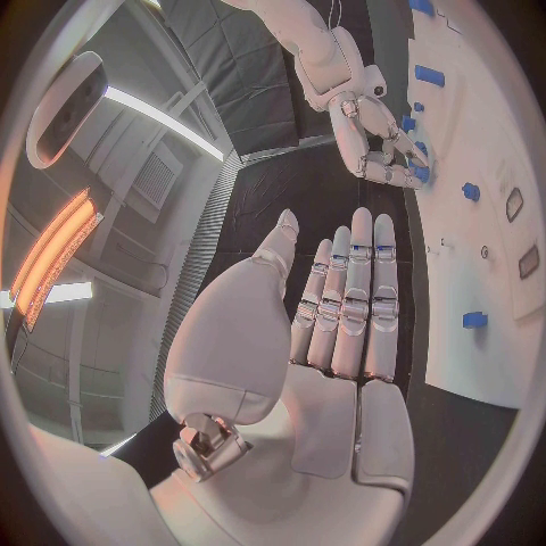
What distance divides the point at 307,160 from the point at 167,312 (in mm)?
1669

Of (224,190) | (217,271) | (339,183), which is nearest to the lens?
(339,183)

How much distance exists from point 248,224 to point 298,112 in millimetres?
847

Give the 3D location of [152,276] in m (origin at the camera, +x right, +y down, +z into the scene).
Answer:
(-1.467, 0.020, 1.532)

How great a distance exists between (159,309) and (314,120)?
2092mm

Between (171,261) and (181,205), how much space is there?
66.5 cm

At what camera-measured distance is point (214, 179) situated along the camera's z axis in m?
1.679

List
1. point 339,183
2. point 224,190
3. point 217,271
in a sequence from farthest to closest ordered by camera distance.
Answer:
point 224,190 → point 217,271 → point 339,183

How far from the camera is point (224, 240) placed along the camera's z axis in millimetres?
1200

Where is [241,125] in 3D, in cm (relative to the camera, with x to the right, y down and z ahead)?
(-28.2, -100.9, 106.9)

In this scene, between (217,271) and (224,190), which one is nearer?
(217,271)

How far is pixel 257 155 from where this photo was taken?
1.368 m

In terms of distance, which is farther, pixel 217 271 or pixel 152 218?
pixel 152 218

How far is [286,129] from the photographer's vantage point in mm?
1042

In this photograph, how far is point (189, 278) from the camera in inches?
51.63

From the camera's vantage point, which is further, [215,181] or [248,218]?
[215,181]

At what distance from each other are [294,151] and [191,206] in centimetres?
136.2

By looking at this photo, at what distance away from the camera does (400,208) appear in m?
0.645

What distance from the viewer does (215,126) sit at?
201.5 centimetres

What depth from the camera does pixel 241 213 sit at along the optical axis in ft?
3.916

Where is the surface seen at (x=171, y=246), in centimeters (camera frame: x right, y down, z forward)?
(-124.8, -27.6, 161.4)

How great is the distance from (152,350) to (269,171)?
180.1 centimetres

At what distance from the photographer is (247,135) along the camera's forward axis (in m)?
1.139
